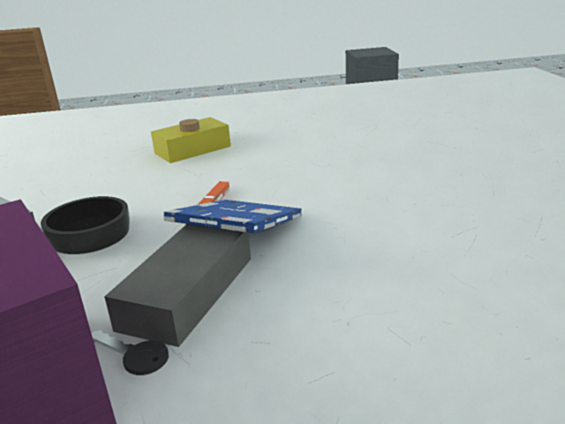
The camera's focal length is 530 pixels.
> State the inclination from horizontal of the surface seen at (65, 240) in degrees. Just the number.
86
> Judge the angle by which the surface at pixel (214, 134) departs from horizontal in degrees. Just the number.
90
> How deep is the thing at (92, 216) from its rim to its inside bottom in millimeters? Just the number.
17
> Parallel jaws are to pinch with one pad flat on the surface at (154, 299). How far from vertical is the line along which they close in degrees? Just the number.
0
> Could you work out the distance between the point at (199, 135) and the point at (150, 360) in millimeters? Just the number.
349
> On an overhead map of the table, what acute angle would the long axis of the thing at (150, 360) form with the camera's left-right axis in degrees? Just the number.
41
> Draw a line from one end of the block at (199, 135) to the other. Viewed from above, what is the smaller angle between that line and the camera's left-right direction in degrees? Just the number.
35
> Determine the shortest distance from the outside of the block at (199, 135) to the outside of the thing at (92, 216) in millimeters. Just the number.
130
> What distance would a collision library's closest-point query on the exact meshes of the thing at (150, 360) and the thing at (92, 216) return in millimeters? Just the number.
108
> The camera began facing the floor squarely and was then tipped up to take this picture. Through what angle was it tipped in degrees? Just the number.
64
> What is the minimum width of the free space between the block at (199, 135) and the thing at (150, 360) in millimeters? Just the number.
295
